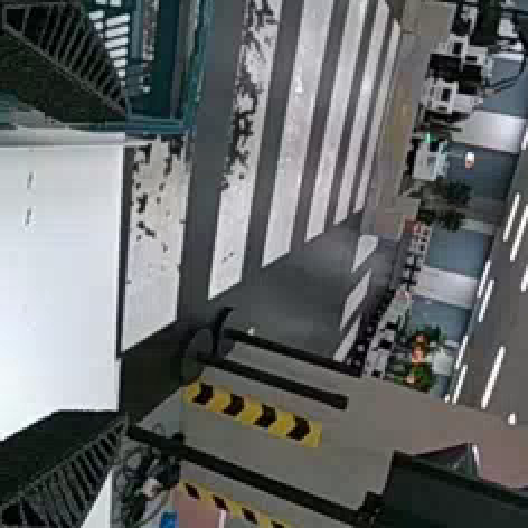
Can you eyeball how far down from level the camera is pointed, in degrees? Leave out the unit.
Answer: 20
